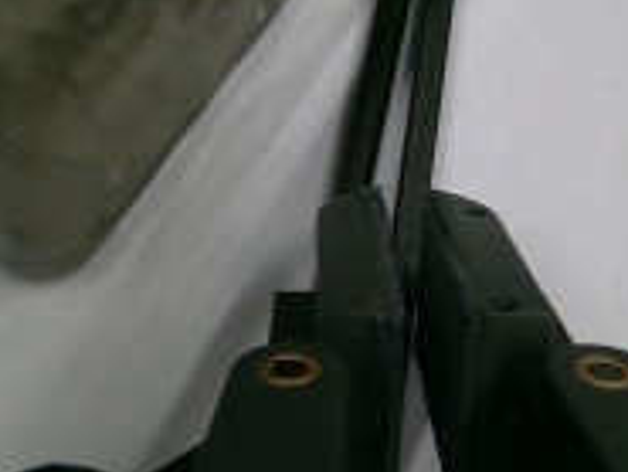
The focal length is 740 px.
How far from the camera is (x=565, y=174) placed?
0.409 ft

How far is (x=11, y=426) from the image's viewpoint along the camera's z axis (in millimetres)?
110

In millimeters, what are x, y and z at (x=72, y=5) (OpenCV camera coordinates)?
(-29, -28, 87)

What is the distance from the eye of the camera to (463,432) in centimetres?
7.7

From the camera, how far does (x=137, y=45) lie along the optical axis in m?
0.103

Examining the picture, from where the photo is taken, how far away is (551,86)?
0.132 meters

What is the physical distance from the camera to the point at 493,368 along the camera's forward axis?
0.244 feet

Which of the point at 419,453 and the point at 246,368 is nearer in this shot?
the point at 246,368

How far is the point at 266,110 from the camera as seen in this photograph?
13.2cm

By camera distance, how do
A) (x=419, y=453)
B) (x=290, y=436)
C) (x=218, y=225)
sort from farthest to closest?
(x=218, y=225) > (x=419, y=453) > (x=290, y=436)

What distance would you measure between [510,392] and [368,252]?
0.075 ft

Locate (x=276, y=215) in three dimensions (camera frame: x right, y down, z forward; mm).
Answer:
(-6, -3, 123)

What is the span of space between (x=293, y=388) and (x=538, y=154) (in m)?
0.077

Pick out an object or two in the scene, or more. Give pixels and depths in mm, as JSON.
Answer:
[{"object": "black chopsticks", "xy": [426, 18], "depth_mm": 135}]

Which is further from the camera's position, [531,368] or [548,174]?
[548,174]

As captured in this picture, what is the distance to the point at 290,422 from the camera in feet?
0.206

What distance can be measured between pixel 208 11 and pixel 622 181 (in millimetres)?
75
